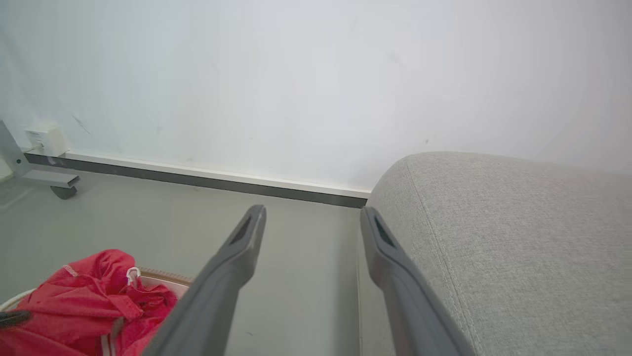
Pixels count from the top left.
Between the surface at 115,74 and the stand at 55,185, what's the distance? ~37.0 centimeters
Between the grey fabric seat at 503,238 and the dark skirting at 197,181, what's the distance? ~80.8 centimeters
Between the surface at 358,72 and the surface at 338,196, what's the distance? ~35.4 centimeters
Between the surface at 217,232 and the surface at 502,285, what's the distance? ~63.3 centimeters
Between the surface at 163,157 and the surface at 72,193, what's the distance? ~28.9 centimeters
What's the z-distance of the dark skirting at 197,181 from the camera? ~79.3 centimeters
